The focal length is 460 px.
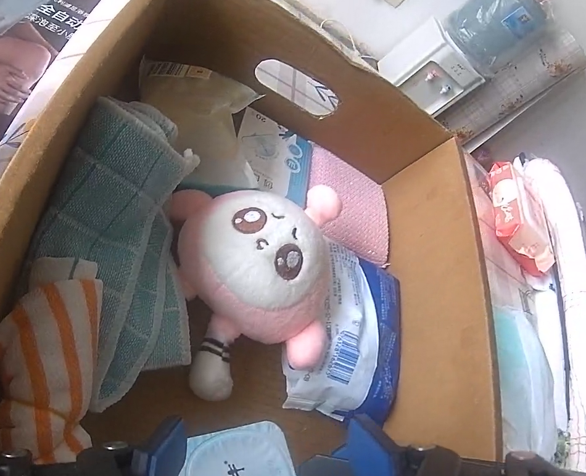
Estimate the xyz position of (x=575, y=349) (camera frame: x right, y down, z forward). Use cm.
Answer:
(43.5, 15.0, 59.5)

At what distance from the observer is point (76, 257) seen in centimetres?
20.8

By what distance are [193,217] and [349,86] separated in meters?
0.189

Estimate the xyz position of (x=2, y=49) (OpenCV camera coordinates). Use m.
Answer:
(-0.270, -0.195, 0.353)

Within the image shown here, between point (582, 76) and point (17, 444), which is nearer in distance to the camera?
point (17, 444)

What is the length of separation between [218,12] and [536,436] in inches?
16.29

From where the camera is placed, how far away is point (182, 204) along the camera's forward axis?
287mm

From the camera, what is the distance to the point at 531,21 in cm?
145.5

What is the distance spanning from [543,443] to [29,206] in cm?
38.0

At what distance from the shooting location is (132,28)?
228 mm

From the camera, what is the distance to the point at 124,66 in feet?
0.892

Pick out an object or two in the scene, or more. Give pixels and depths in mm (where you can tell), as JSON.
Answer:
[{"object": "green checked towel", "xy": [115, 230], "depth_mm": 228}, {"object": "cardboard box", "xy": [473, 243], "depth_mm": 332}, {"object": "water dispenser", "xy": [491, 39]}, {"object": "pink cloth", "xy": [356, 206], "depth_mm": 399}, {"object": "orange striped cloth", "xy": [47, 366], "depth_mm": 163}, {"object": "red wipes pack", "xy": [519, 212], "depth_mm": 641}]

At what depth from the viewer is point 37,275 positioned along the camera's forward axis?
0.183m

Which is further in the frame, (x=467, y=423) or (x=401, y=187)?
(x=401, y=187)

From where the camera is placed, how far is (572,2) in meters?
1.506

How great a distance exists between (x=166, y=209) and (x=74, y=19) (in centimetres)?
31.3

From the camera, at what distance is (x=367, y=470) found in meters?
0.113

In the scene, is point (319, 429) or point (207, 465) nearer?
point (207, 465)
